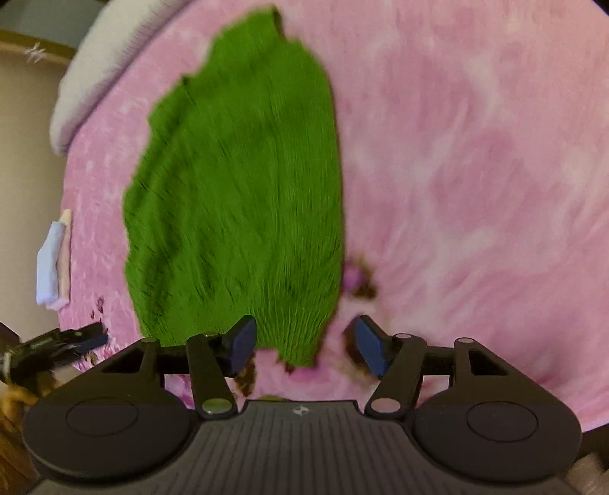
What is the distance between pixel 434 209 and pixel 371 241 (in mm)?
75

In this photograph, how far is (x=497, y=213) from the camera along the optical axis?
0.755 feet

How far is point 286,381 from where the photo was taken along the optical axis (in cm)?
31.0

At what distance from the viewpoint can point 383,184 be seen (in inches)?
11.62

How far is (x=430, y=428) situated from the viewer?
47 millimetres

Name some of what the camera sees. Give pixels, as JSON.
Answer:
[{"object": "grey ribbed bolster", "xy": [99, 72]}]

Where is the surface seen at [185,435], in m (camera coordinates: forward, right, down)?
(0.045, -0.023, 0.035)

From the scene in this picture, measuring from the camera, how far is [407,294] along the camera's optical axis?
0.264m

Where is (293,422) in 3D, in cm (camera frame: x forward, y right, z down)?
(5.3, -0.2, 3.5)

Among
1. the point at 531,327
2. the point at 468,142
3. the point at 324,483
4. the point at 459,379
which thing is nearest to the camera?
the point at 324,483

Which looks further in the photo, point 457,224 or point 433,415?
point 457,224

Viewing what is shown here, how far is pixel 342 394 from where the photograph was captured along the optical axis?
10.86 inches

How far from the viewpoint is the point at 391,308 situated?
10.61 inches

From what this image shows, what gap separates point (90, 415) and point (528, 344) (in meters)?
0.303

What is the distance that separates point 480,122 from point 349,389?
32.8cm

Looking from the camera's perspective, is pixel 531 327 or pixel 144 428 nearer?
pixel 144 428

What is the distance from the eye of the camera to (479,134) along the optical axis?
0.247 metres

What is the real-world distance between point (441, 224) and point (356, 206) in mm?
95
